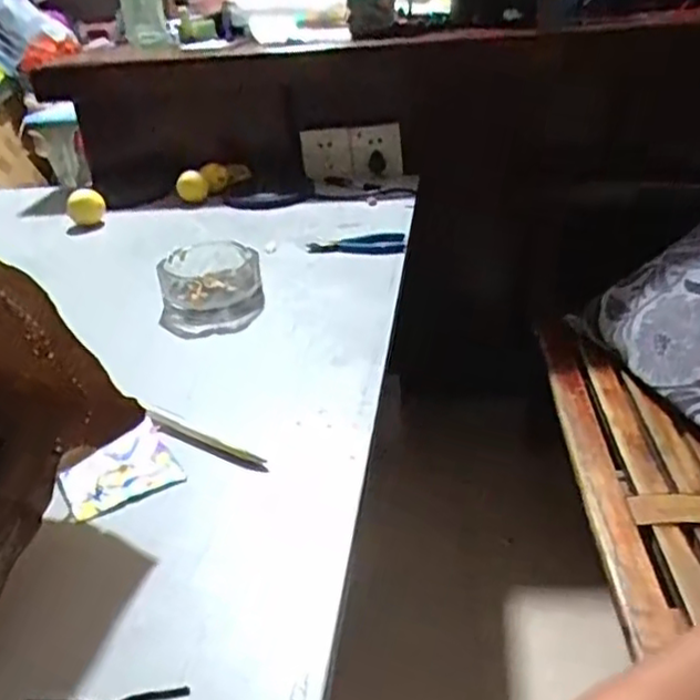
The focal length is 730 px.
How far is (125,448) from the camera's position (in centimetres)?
59.6

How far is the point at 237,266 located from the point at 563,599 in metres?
0.710

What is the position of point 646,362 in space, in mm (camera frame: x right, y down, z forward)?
(423, 18, 1039)

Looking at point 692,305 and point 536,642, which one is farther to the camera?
point 536,642

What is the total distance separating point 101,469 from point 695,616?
0.587 m

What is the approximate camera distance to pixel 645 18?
1116 millimetres

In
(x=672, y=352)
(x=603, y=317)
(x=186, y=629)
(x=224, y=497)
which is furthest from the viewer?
(x=603, y=317)

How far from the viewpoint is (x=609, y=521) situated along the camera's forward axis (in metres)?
0.818

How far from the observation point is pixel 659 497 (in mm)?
854

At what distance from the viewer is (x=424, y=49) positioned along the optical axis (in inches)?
44.51

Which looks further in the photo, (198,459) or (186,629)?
(198,459)

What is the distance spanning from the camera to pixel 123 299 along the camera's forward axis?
2.967 feet

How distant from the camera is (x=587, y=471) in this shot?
3.037ft

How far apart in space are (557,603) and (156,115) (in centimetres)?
106.5

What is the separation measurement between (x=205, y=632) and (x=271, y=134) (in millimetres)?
1021

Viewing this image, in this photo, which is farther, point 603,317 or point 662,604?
point 603,317

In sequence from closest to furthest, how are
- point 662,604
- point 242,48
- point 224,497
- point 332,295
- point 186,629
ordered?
1. point 186,629
2. point 224,497
3. point 662,604
4. point 332,295
5. point 242,48

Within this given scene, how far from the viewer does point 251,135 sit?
4.257 feet

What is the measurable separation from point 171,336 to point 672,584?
593mm

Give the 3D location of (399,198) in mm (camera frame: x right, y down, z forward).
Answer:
(77, -238, 1144)

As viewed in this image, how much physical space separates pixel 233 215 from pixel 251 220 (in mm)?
42

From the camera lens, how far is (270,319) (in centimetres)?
80.7

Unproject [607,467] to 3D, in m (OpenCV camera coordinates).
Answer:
(0.329, 0.151, 0.931)
